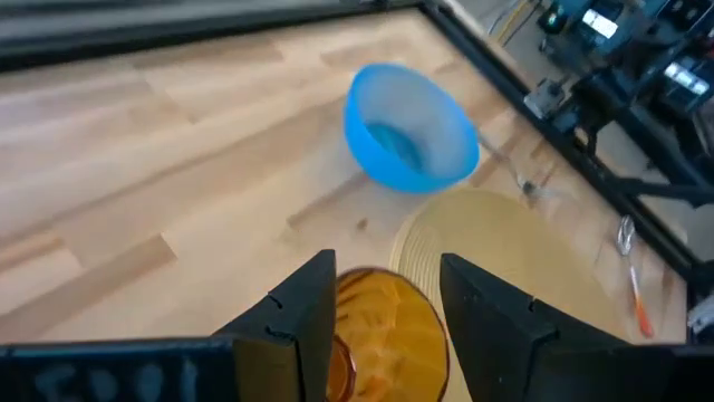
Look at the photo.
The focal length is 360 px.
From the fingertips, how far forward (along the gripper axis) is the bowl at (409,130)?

roughly 38.9 cm

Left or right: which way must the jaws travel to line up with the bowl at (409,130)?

right

